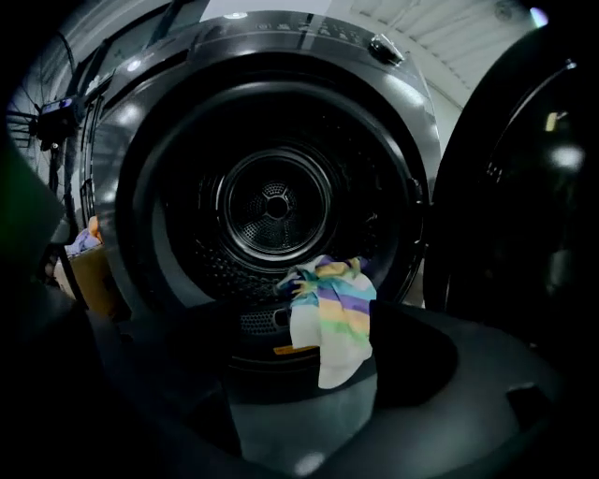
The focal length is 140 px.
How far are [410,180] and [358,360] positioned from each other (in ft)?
1.00

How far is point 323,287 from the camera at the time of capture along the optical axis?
241 mm

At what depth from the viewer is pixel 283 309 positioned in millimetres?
235

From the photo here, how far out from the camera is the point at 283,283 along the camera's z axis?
0.33 metres

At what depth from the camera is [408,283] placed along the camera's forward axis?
224mm

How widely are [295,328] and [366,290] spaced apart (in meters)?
0.13

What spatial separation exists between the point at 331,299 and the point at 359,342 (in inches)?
3.32

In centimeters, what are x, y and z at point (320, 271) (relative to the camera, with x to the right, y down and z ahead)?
(4.0, 8.3, 29.5)

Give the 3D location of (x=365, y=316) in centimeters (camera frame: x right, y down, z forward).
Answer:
(9.8, 13.0, 19.0)

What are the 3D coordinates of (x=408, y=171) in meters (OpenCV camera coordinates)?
(0.167, -0.096, 0.182)

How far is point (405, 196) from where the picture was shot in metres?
0.20

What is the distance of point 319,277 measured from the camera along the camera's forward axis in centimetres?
28.5

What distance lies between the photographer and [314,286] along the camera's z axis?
252 mm

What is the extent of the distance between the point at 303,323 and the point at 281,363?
101mm

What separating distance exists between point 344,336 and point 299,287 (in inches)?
5.21

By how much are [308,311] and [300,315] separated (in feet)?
0.05

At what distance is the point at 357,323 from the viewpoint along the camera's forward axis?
0.19m

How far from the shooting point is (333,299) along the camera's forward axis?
0.22m
